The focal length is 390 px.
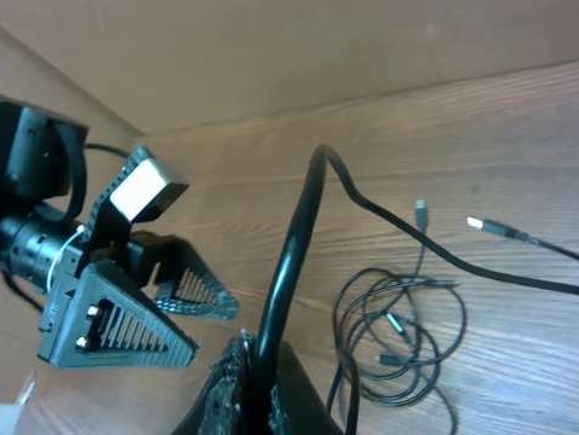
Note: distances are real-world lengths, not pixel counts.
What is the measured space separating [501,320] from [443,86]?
373 millimetres

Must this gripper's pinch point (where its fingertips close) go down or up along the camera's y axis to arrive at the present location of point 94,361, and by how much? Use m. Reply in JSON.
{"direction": "down", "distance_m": 0.050}

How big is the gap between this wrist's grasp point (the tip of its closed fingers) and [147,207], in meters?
0.20

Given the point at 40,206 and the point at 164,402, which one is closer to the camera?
the point at 40,206

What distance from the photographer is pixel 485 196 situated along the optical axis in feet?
1.76

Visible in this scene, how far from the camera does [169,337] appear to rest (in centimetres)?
22.8

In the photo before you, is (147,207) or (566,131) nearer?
(147,207)

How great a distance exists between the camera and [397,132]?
0.65 m

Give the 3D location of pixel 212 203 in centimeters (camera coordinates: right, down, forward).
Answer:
(-16.4, -3.0, 82.9)

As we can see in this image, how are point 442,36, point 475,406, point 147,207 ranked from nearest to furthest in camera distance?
point 147,207, point 475,406, point 442,36

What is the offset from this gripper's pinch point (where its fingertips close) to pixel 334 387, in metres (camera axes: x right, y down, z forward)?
(0.066, 0.197, 0.443)

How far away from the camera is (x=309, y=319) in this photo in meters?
0.60

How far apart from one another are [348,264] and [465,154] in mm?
232

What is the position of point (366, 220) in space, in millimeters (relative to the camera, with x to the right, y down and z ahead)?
(118, 5, 617)

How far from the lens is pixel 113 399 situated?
752 mm

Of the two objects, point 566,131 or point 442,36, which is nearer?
point 566,131

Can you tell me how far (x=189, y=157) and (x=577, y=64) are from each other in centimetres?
74.9

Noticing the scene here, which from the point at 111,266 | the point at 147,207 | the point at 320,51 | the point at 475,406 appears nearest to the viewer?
the point at 111,266

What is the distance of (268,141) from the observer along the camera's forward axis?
81.2 cm

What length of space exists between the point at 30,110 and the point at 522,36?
1.910ft

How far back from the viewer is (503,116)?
0.57 metres

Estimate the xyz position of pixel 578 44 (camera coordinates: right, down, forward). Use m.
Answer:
(0.373, -0.224, 0.521)

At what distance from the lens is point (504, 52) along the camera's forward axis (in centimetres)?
55.9

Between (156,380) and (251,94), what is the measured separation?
0.58m

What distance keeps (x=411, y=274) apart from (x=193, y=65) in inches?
22.23

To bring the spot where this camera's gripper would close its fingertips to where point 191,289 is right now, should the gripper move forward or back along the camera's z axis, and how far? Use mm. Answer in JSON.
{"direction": "forward", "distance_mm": 240}

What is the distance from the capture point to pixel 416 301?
20.79 inches
